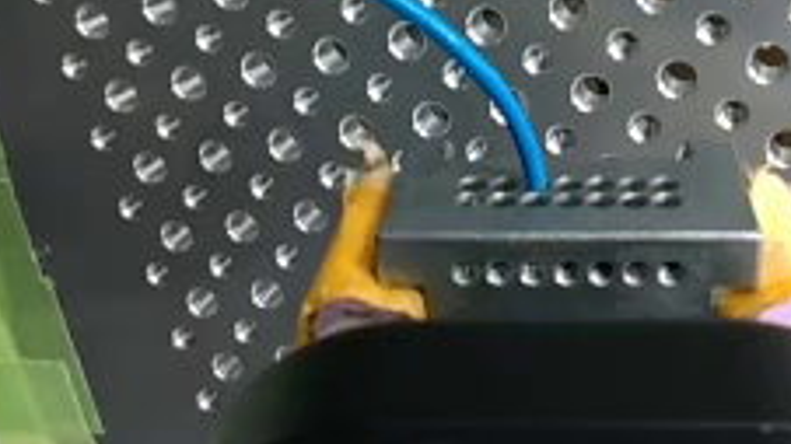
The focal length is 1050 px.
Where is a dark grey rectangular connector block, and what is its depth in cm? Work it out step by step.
Position in the image: (621, 246)
Opposite edges: (382, 240), (756, 229)
Span in the image = √((756 - 382)² + (240 - 229)²) = 374 px
Actual span ≈ 3.9 cm
Depth = focal length · actual span / span in the image = 1050 · 3.9 / 374 = 10.9 cm
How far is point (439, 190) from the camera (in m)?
0.118
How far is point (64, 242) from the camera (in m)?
0.289
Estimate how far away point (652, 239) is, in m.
0.109
